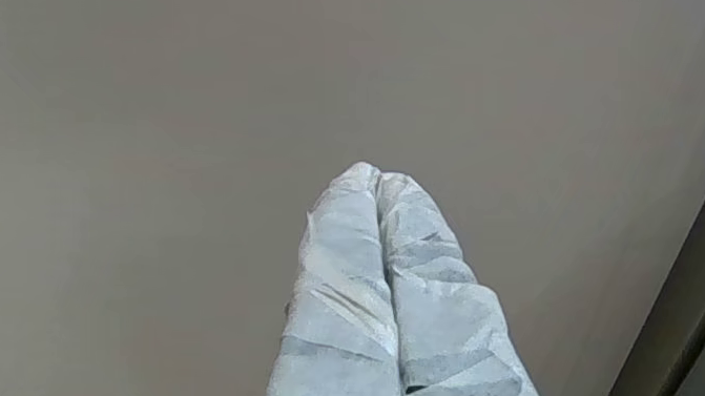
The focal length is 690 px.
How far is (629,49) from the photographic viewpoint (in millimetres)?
368

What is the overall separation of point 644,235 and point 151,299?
1.176 ft

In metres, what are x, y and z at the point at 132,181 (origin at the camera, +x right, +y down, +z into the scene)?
(-0.098, -0.007, 0.299)

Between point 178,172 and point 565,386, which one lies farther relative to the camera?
point 565,386

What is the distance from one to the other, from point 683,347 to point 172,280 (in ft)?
1.517

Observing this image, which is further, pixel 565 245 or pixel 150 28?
pixel 565 245

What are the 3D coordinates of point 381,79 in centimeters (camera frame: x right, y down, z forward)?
(1.3, -5.4, 31.7)

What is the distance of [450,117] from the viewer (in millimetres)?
350

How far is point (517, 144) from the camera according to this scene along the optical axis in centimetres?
38.2

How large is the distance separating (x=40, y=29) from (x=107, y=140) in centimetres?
5.4

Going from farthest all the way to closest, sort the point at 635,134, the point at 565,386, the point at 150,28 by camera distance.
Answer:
the point at 565,386, the point at 635,134, the point at 150,28

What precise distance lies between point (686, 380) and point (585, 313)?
0.142 meters

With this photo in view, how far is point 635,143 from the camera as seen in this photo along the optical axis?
0.425 meters

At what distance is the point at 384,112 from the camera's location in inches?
13.00

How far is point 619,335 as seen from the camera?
61.4 centimetres

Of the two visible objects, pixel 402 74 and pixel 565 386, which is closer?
pixel 402 74

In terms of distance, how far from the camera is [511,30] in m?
0.329

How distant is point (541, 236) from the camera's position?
452 mm

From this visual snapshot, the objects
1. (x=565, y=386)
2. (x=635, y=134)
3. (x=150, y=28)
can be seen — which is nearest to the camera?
(x=150, y=28)

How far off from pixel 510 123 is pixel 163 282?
19.9cm

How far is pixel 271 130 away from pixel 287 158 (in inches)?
0.72

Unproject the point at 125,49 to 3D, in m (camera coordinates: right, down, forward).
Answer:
(-0.088, -0.057, 0.261)

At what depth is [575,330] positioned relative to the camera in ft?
1.868
